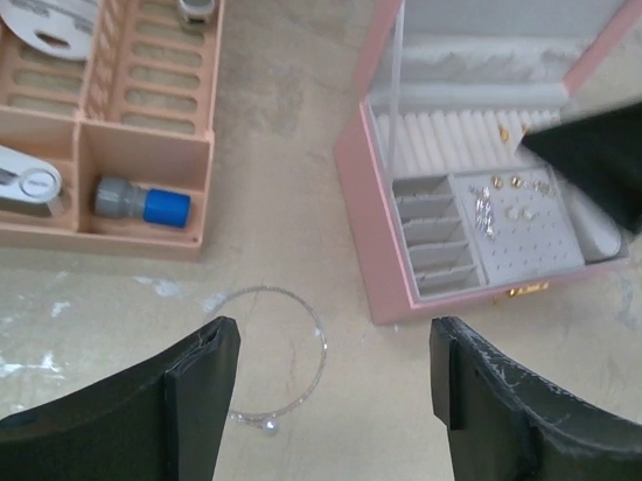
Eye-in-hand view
Does the stapler at pixel (11,182) fall inside the right half of the frame?

no

If the stapler at pixel (11,182) were pushed sideways toward the image's middle, would it go left or right?

right

